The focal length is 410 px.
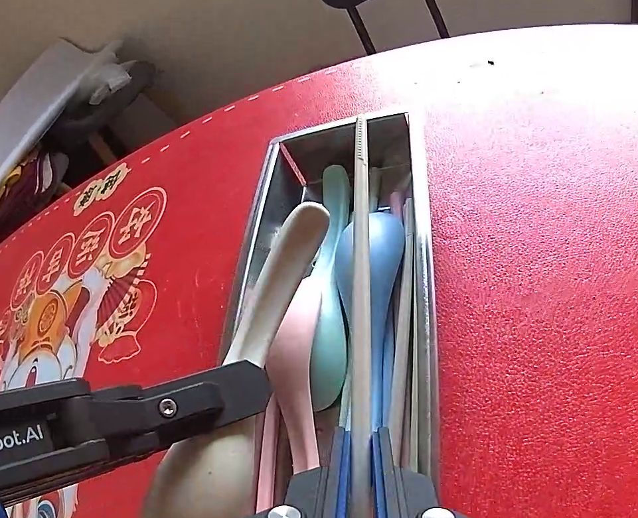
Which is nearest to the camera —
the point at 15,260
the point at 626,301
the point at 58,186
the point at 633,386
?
the point at 633,386

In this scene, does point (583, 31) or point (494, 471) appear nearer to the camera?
point (494, 471)

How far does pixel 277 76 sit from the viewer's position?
1.104 metres

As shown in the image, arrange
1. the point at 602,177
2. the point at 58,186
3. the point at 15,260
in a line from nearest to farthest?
the point at 602,177 < the point at 15,260 < the point at 58,186

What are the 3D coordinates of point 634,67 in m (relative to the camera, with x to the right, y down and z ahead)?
(0.258, -0.183, 0.246)

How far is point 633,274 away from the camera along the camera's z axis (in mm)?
162

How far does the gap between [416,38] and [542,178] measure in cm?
96.5

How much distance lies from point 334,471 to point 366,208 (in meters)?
0.098

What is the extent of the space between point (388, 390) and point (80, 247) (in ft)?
1.226

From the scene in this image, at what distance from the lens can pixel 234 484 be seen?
0.117 meters

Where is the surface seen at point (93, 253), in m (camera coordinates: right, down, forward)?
(-0.226, -0.015, 0.369)

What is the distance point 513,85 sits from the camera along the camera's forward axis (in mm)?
274

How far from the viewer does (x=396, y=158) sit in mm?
252

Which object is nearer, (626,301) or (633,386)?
(633,386)

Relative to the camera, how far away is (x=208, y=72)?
42.49 inches

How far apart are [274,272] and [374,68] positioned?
279 millimetres

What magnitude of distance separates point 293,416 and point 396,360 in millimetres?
53

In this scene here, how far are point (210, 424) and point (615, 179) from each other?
247 millimetres

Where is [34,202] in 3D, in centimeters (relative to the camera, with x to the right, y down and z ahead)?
(-62.3, -15.4, 73.7)

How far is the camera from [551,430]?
5.51 inches

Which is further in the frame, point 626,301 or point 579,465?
point 626,301

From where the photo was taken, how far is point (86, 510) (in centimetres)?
20.6

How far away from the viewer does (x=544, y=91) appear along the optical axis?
0.260 metres
